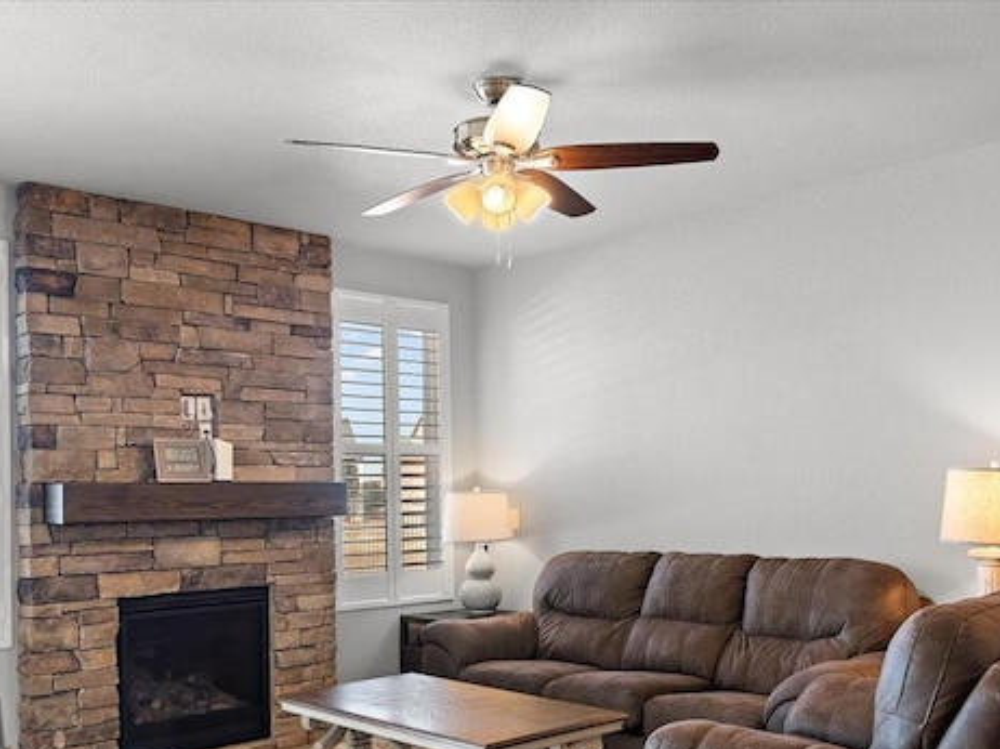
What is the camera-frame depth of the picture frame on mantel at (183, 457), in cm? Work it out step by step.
Edges: (153, 460), (213, 460)
Actual size parallel to the image plane: about 27.3 cm
Size in the image = 213 - 153 = 60 px
Focal length: about 1090 px
Depth = focal length * actual size / size in the image = 1090 * 27.3 / 60 = 495.9 cm
